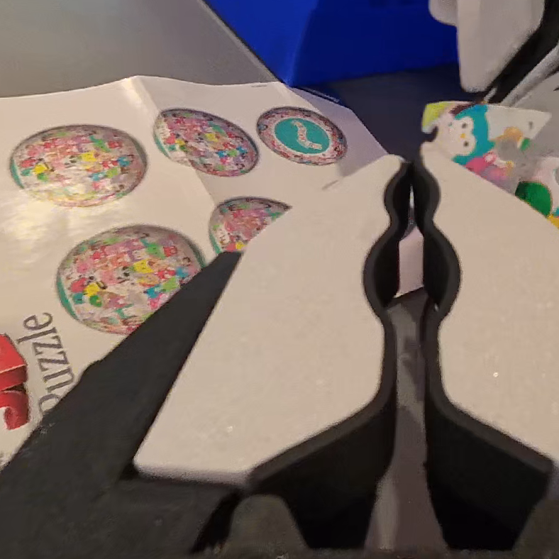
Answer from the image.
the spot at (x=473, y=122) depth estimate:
14 cm
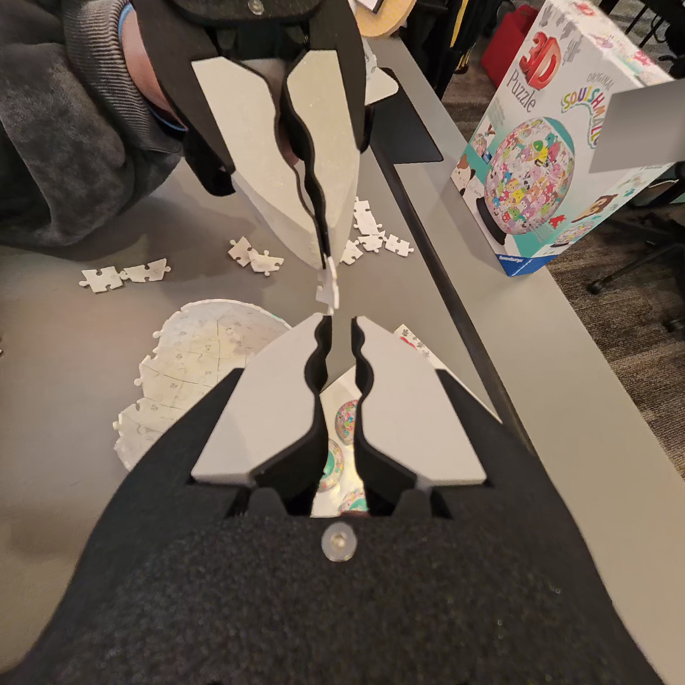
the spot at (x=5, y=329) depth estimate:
26 cm
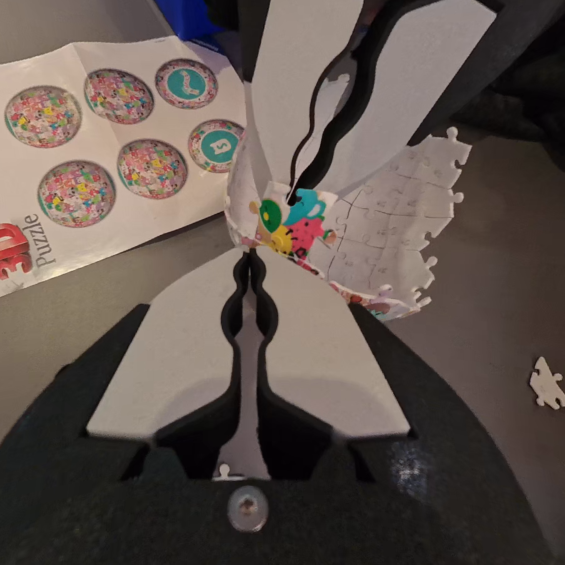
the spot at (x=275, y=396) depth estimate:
7 cm
